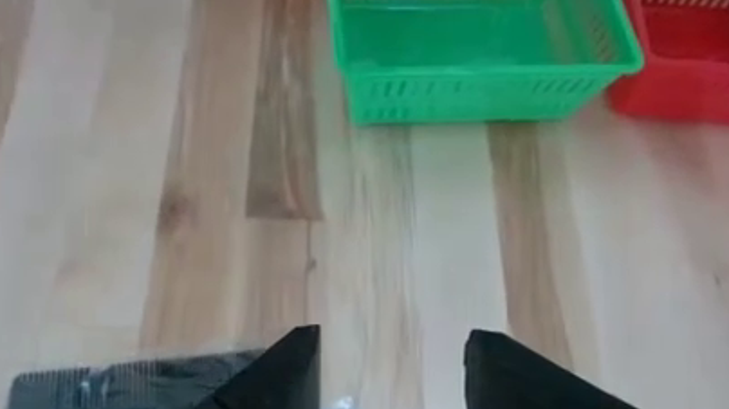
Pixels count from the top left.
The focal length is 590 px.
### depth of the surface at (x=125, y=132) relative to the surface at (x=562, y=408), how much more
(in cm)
24.1

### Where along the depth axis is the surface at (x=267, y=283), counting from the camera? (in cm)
28.0

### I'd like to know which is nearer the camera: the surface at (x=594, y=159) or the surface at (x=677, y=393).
surface at (x=677, y=393)

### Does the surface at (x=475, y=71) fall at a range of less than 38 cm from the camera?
Yes

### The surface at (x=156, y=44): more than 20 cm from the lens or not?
Yes

